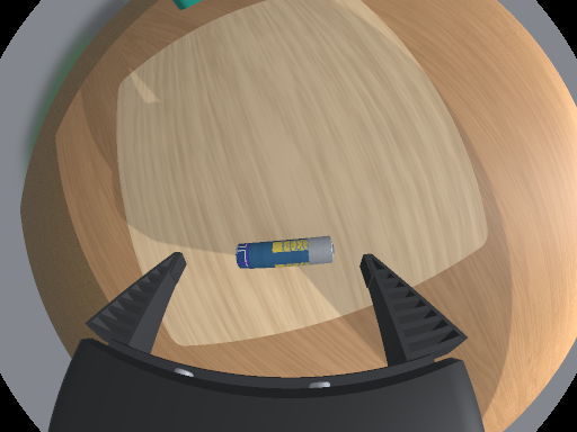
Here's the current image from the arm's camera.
Operator: For this photo, is the spot at pixel (98, 108) or the spot at pixel (304, 52) closer to the camera?
Robot: the spot at pixel (304, 52)
Operator: please estimate depth for the battery near (285, 253)
Report lengths in millimetres.
Robot: about 100 mm
Operator: the depth at the spot at pixel (273, 225), in millimetres?
Robot: about 115 mm
Operator: The spot at pixel (429, 246) — depth, in millimetres?
Robot: about 104 mm
Operator: Depth reading at the spot at pixel (385, 87), in millimetres?
Robot: about 106 mm
